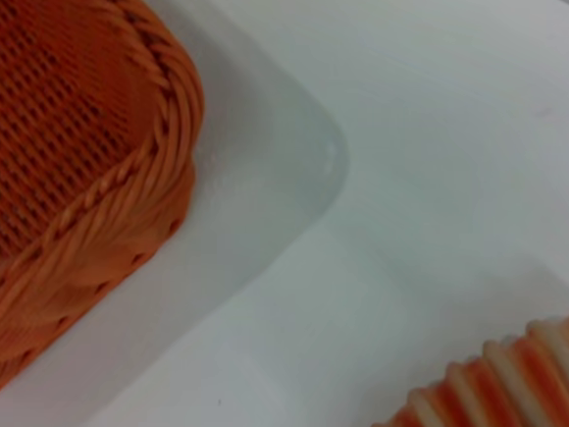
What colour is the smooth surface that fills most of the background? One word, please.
White
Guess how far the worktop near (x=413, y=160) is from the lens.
roughly 25.7 cm
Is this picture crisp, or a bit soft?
A bit soft and blurry
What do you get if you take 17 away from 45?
Twenty-eight (28)
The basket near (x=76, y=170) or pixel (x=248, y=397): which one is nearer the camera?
pixel (x=248, y=397)
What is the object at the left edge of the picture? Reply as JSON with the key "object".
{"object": "woven basket"}
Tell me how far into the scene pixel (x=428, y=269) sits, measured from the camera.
roughly 23.9 cm
